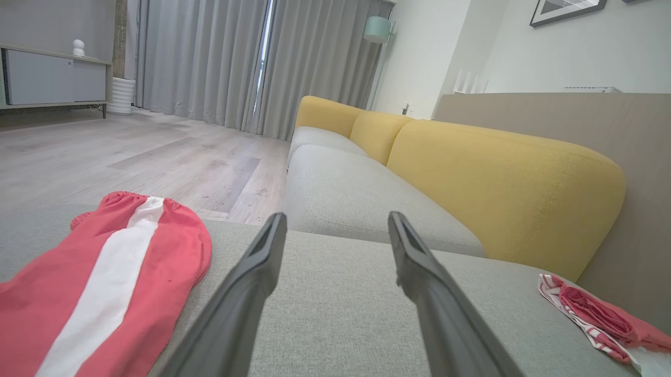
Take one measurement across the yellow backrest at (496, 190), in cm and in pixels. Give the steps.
Actual size ≈ 109.2 cm
Edges: (388, 161), (613, 223)
Size in pixels = √((613 - 388)² + (223 - 161)²) = 233 px
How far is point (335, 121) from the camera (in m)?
2.774
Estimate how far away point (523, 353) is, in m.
0.285
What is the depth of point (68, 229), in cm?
30.7
